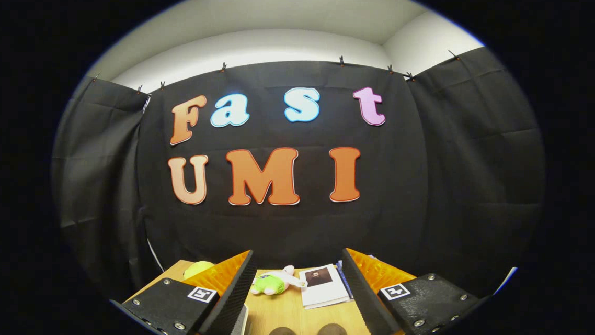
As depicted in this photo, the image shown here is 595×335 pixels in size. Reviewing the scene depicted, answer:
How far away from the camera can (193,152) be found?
828mm

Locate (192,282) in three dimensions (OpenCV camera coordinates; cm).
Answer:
(-6.9, 8.2, 6.9)

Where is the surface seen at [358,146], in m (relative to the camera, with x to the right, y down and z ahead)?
(0.313, -0.129, 0.842)

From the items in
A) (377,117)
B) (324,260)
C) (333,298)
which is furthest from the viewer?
(377,117)

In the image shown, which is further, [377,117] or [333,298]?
[377,117]

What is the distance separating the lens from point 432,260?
0.65 metres

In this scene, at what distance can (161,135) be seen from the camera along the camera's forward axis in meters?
0.83

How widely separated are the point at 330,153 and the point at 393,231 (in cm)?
61.2

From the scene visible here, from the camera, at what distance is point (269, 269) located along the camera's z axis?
0.73 meters

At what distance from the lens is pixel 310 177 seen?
2.682ft

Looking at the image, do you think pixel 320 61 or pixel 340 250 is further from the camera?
pixel 320 61

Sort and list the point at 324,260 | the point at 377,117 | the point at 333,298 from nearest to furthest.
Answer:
the point at 333,298 → the point at 324,260 → the point at 377,117

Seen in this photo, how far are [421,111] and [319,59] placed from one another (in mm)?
791

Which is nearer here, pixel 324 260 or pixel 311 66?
pixel 324 260

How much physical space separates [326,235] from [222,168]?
65.8 cm

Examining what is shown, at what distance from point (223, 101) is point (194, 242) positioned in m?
0.95

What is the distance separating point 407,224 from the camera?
2.609 ft

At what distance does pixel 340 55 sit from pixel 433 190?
1.22 metres

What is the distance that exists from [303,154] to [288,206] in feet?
0.97

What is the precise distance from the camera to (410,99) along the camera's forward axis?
2.912ft

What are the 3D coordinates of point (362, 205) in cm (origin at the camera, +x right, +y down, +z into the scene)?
(33.3, 22.1, 81.0)

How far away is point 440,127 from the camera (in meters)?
0.74

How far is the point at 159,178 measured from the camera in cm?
80.7
